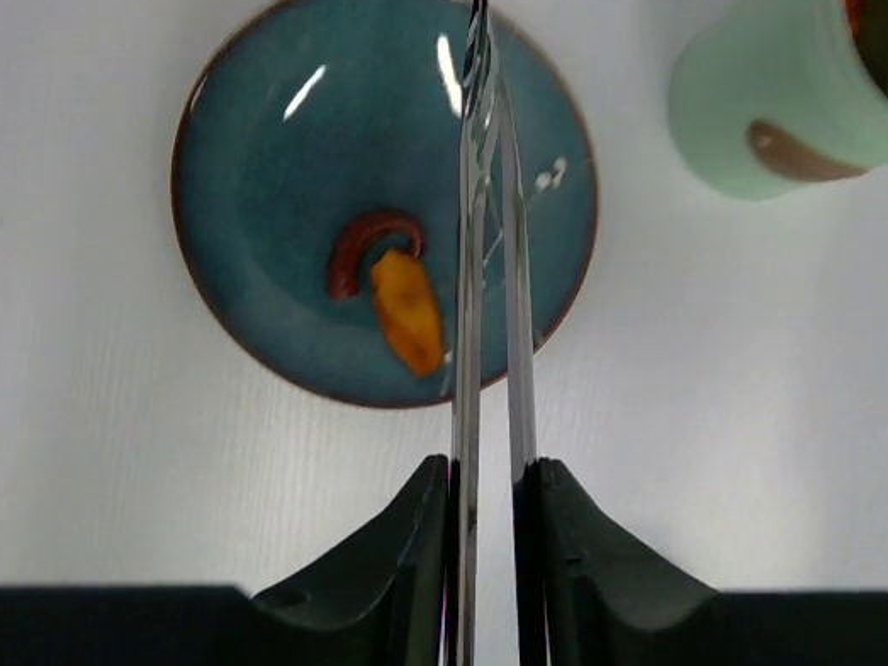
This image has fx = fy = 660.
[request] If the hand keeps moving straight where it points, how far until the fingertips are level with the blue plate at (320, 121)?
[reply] ~0.245 metres
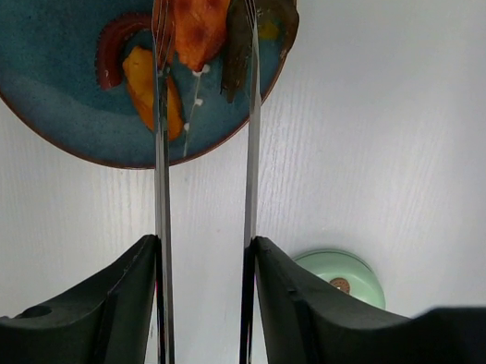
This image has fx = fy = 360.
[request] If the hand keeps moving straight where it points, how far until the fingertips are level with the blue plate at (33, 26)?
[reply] ~0.165 metres
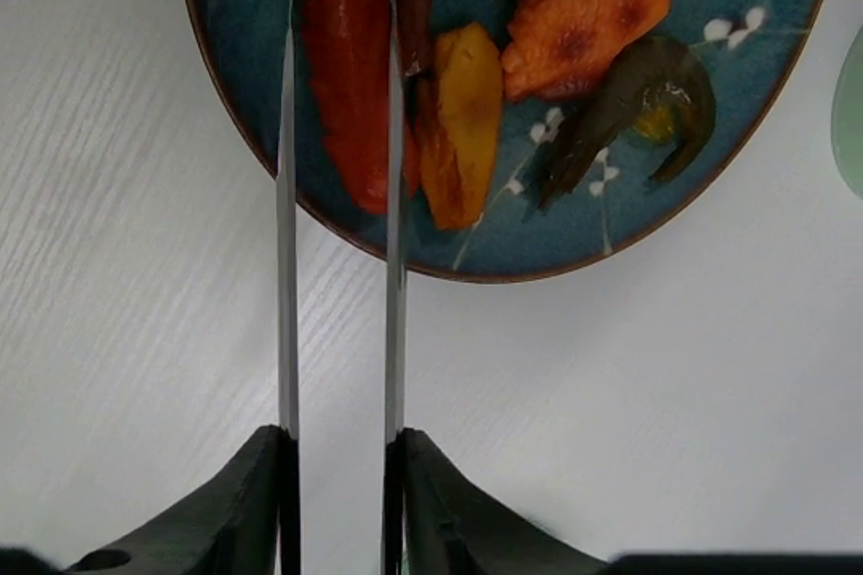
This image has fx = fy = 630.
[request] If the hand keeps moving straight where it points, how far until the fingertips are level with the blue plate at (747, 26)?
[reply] ~0.152 metres
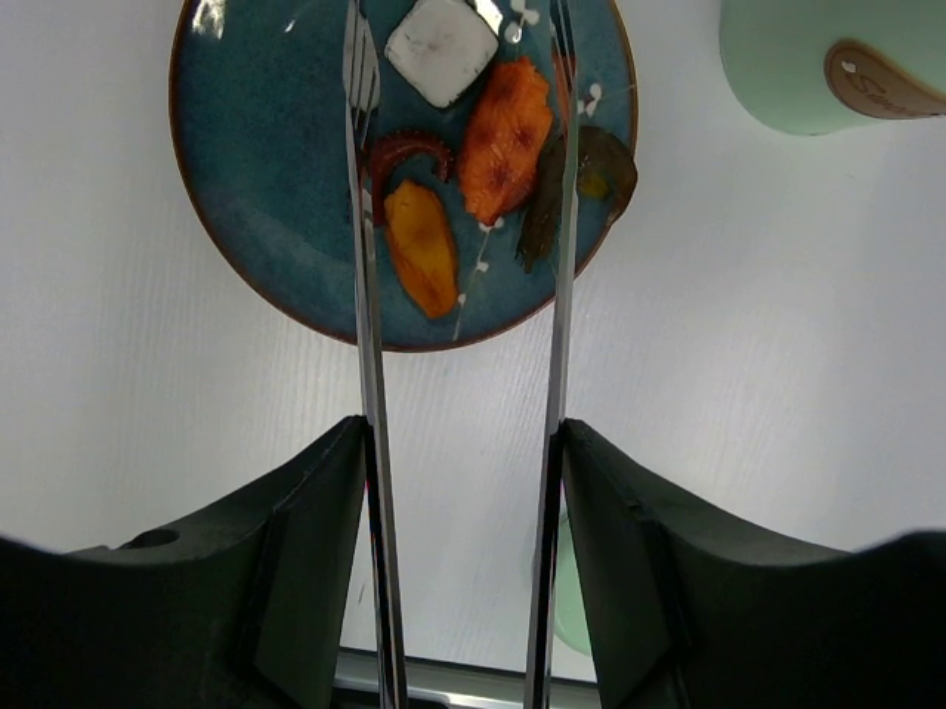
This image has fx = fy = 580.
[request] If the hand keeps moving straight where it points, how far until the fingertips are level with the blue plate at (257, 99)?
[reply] ~0.187 metres
